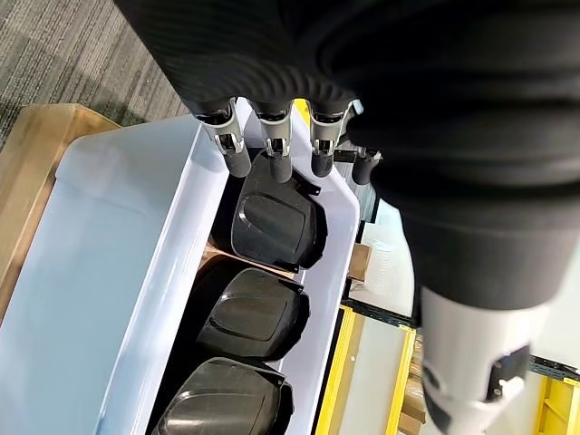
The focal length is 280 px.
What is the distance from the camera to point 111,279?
0.21m

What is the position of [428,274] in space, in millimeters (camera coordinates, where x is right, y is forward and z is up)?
(29, 64, -9)

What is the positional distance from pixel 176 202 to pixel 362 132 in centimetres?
14.3

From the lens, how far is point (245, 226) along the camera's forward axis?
320 millimetres

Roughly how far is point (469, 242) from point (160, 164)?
0.723ft

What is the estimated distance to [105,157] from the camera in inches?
10.70

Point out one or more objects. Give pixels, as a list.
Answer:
- wooden pallet [27,181]

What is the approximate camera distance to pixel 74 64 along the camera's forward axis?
16.81 inches

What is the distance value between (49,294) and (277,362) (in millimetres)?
319

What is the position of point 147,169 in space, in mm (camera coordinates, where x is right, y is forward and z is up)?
(-121, 229, 53)

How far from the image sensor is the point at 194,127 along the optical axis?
0.668ft

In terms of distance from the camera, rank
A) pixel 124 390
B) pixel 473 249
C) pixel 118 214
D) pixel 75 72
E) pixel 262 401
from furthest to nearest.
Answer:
pixel 75 72 > pixel 262 401 > pixel 118 214 > pixel 124 390 > pixel 473 249

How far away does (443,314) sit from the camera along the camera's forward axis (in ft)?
0.21

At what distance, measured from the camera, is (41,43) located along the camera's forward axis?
38.8 cm

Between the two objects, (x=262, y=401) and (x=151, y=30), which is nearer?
(x=151, y=30)

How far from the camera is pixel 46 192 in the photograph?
0.31m

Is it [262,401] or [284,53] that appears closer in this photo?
[284,53]

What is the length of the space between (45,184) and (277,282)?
0.940 ft
